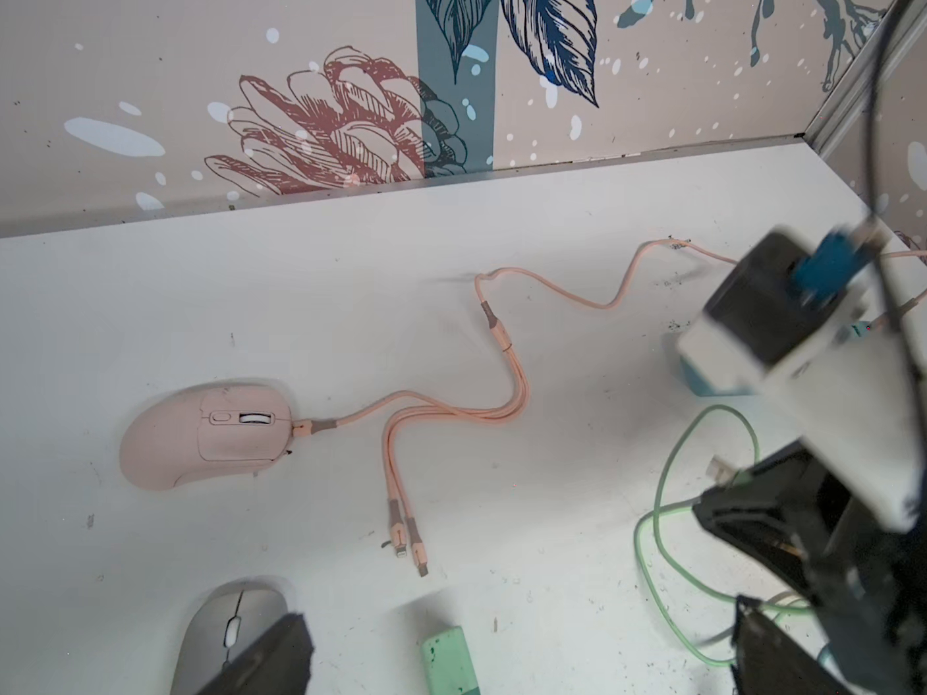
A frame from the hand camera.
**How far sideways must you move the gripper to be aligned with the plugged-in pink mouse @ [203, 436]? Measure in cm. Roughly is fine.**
left 21

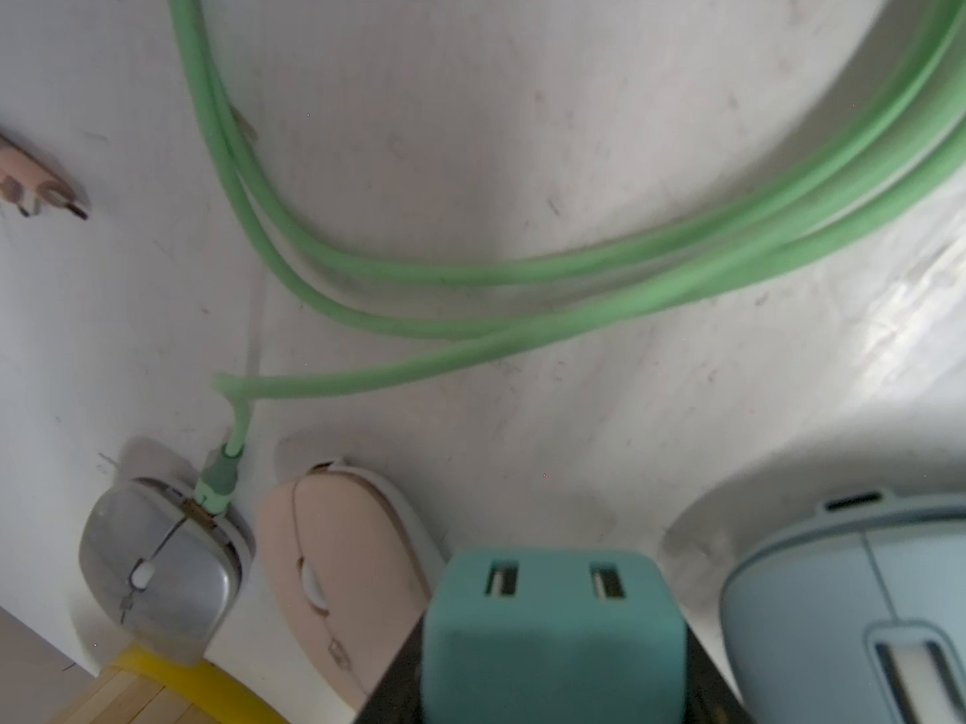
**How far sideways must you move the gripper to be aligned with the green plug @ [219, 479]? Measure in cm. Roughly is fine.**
left 11

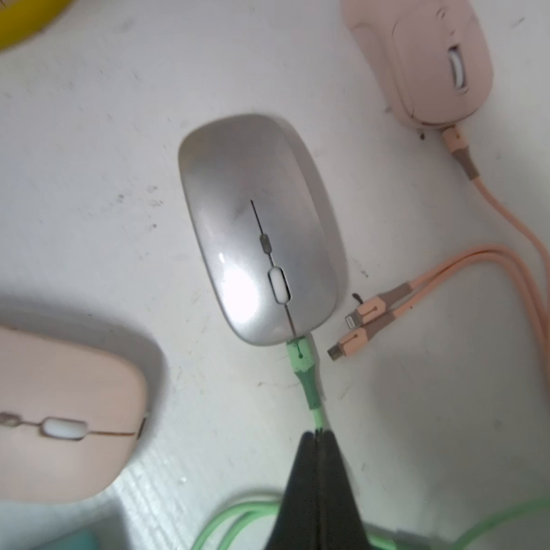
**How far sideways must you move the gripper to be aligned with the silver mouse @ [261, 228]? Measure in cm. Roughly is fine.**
left 3

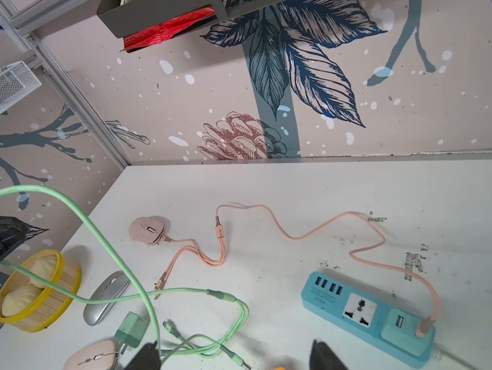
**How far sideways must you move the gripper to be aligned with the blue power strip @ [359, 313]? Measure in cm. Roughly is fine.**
right 17

